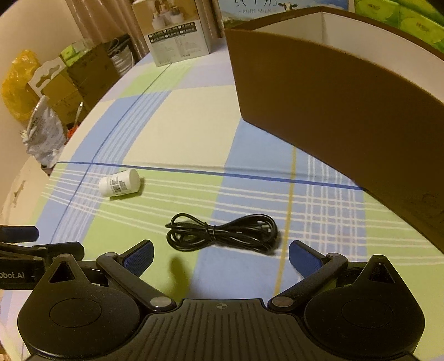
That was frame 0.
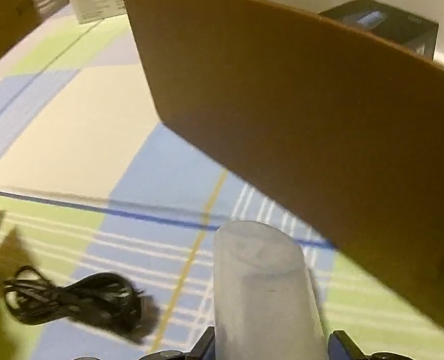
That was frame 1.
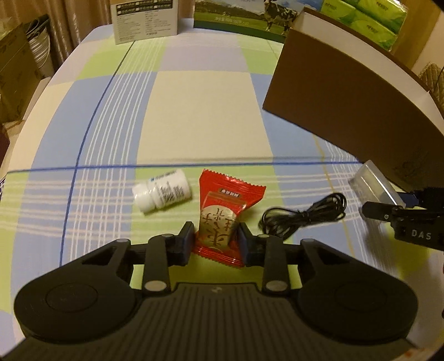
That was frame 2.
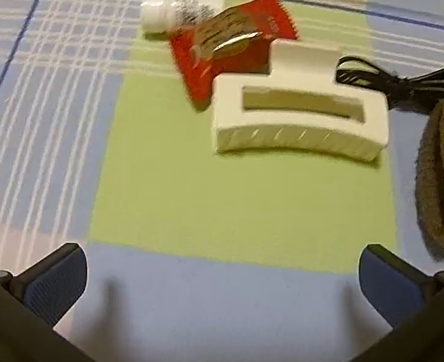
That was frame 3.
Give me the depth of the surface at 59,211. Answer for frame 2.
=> roughly 162 millimeters
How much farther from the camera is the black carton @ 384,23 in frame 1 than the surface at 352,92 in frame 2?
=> 88 millimeters
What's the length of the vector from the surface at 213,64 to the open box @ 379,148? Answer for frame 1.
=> roughly 92 millimeters
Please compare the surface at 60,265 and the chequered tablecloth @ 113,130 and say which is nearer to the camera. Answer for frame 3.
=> the surface at 60,265
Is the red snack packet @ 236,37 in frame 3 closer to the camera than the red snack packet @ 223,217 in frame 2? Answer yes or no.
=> no
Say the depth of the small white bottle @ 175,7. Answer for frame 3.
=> roughly 237 millimeters
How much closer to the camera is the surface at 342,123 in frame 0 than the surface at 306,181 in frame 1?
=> 36 millimeters
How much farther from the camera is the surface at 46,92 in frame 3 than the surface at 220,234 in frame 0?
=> 72 millimeters
